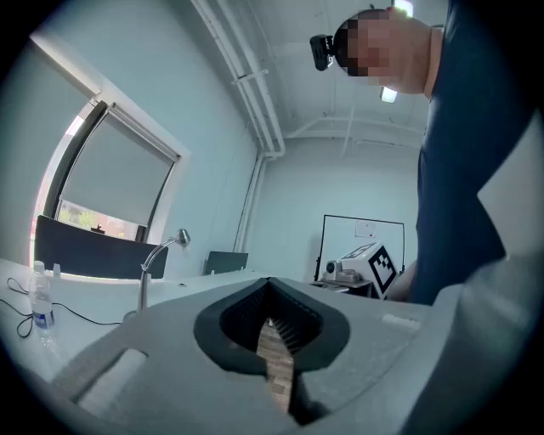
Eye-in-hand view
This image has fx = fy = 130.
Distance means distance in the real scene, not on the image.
From point x=267, y=229 to point x=226, y=119 it is 1.6 m.
Measured in 3D, the distance from point x=293, y=121 to point x=215, y=128 is 1.7 m.
Point x=254, y=264 and point x=338, y=274 are 1.9 m apart.
Behind point x=215, y=128, at a greater camera distance, sits point x=267, y=229, by 0.9 m.
In this photo, of point x=338, y=274 and point x=226, y=119, the one closer to the camera is point x=338, y=274.
In this image, the depth of point x=293, y=121 is roughly 2.1 m.
The z-distance from the camera to point x=204, y=107 is 0.9 m.
